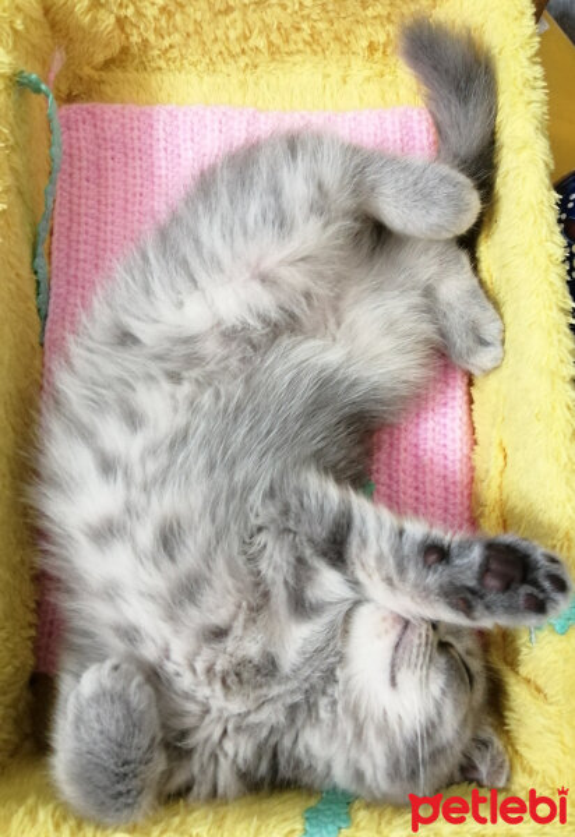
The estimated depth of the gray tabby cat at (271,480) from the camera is 58.2 cm.
